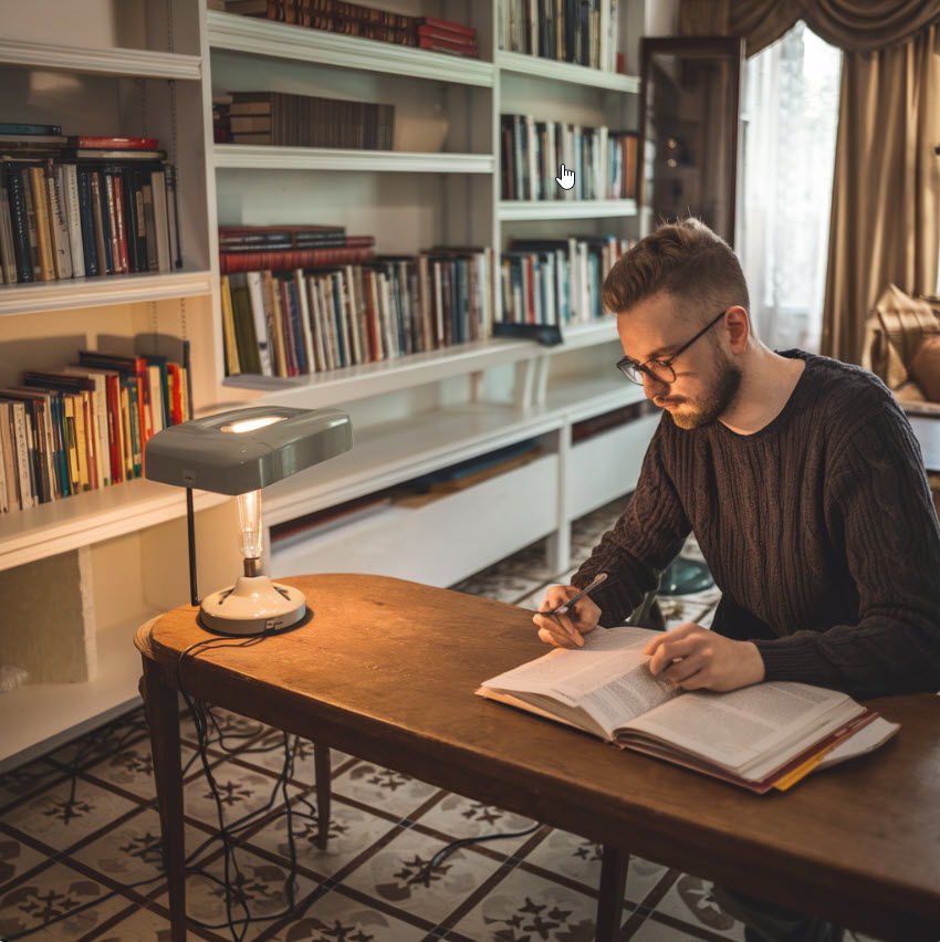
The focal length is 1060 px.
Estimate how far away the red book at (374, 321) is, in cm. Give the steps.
Endpoints: (370, 270), (378, 360)
Physical size ≈ 26.5 cm
Apparent size = √((378 - 370)² + (360 - 270)²) = 90 px
Depth = focal length · physical size / apparent size = 1060 · 26.5 / 90 = 312.1 cm
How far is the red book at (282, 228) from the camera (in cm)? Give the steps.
Endpoints: (218, 231), (345, 228)
Physical size ≈ 32.8 cm
Apparent size = √((345 - 218)² + (231 - 228)²) = 127 px
Depth = focal length · physical size / apparent size = 1060 · 32.8 / 127 = 273.8 cm
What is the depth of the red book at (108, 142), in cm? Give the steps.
Endpoints: (69, 142), (158, 144)
Physical size ≈ 19.5 cm
Apparent size = √((158 - 69)² + (144 - 142)²) = 89 px
Depth = focal length · physical size / apparent size = 1060 · 19.5 / 89 = 232.2 cm
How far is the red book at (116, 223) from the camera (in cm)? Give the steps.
Endpoints: (112, 175), (121, 273)
Physical size ≈ 21.8 cm
Apparent size = √((121 - 112)² + (273 - 175)²) = 98 px
Depth = focal length · physical size / apparent size = 1060 · 21.8 / 98 = 235.8 cm
